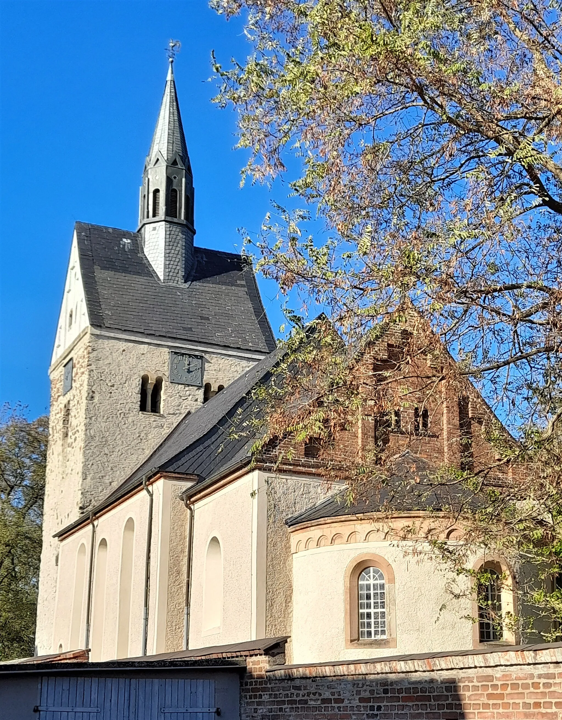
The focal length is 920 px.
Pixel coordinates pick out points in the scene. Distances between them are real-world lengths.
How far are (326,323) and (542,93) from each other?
3.34m

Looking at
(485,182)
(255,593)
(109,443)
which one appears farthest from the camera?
(109,443)

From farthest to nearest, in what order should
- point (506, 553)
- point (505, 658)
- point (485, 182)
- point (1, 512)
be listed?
point (1, 512)
point (506, 553)
point (485, 182)
point (505, 658)

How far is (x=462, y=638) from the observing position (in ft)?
48.0

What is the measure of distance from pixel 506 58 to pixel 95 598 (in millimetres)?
17967

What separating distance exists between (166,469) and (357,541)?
18.3ft

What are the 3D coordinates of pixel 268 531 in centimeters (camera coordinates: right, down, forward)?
(-22, 311, 1658)

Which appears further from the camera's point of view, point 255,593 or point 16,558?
point 16,558

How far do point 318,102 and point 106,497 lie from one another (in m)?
18.1

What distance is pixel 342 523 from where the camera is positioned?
618 inches

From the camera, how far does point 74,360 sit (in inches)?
1130

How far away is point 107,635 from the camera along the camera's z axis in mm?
21906

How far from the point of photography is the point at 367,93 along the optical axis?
32.6ft

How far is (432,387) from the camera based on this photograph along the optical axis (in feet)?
33.6

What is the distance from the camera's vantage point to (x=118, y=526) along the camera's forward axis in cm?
2264

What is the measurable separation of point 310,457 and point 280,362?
1930 millimetres

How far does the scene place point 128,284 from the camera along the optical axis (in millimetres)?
29469

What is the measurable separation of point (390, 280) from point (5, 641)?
111ft

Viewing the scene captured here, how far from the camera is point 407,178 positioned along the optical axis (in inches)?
416

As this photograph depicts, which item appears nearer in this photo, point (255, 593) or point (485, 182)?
point (485, 182)

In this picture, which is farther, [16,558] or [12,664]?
[16,558]

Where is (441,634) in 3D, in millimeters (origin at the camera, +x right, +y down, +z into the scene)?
(2557, 4385, 14617)

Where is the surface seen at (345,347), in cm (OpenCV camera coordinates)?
(72, -14, 1027)
